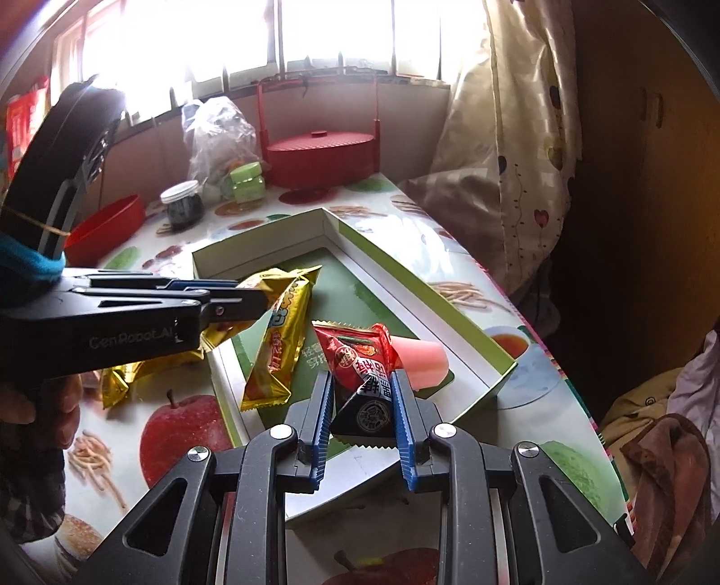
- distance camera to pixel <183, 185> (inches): 14
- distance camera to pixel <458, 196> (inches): 22
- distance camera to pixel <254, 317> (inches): 6
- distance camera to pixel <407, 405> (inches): 4
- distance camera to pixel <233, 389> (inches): 6
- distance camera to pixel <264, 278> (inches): 6
